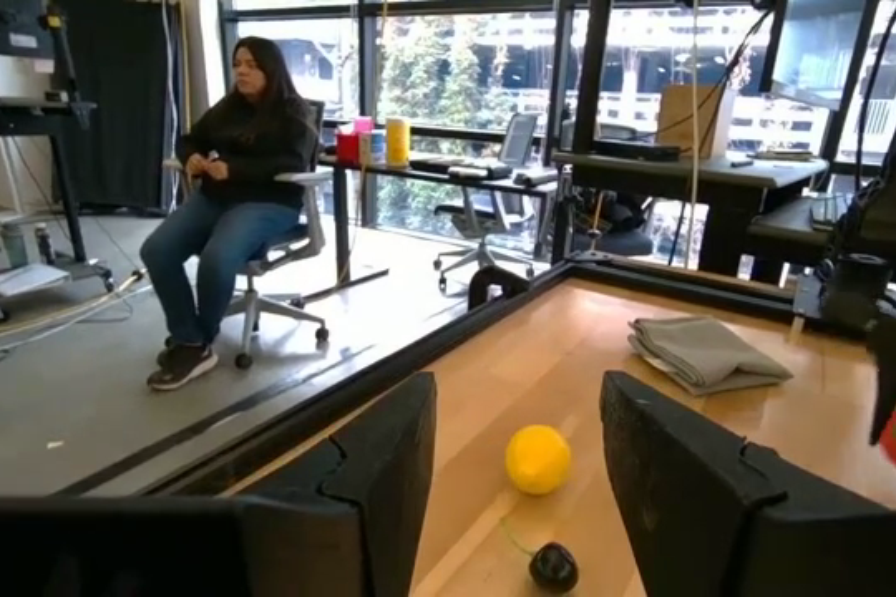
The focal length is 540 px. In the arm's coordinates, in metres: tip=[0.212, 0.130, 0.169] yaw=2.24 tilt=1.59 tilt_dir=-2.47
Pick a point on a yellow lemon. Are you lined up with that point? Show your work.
Yellow lemon: at (540, 450)
Spot straight below the gripper: below the image
Error right in the image ≈ 0.043 m
Error up in the image ≈ 0.203 m
Image right, in the arm's axes = (cos(yaw), sin(yaw)) = (cos(2.24), sin(2.24)) = (-0.620, 0.784)
Image up, in the arm's axes = (-sin(yaw), cos(yaw)) = (-0.784, -0.620)
Move = error right · image right + error up · image up = 0.043 · (-0.620, 0.784) + 0.203 · (-0.784, -0.620) = (-0.186, -0.092) m
New position = tip + move = (0.212, 0.130) + (-0.186, -0.092) = (0.026, 0.038) m
Distance to move = √((-0.186)² + (-0.092)²) = 0.208 m
Lined up (within 0.02 m)? 0.208 ≥ 0.02, so no
